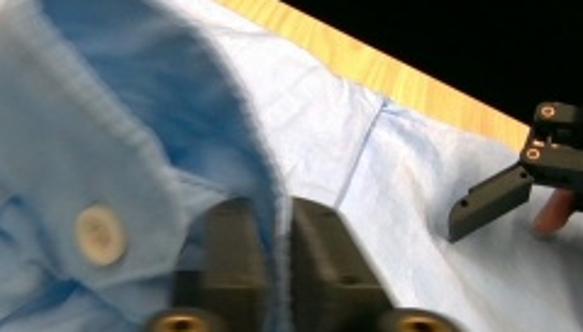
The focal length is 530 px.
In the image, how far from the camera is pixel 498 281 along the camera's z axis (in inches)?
9.68

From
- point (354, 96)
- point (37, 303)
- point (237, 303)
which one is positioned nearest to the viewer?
point (237, 303)

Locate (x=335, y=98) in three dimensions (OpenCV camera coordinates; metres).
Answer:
(0.022, -0.036, 0.294)

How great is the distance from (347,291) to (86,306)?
0.106m

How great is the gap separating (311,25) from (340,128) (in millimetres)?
117

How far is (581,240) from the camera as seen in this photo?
0.958ft

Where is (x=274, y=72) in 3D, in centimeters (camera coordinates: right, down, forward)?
(-1.0, -5.0, 28.8)

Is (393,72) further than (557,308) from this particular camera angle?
Yes

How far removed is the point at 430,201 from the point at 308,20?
0.166 metres

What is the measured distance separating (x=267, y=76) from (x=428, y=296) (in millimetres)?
136

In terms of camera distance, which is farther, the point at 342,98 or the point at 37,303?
the point at 342,98

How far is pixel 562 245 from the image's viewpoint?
11.14 inches

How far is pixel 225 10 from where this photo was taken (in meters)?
0.316

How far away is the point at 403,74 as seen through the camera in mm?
366

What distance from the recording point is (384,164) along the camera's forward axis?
0.895 feet

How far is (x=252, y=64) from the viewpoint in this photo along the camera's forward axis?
0.936ft

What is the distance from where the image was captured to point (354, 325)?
0.077 meters
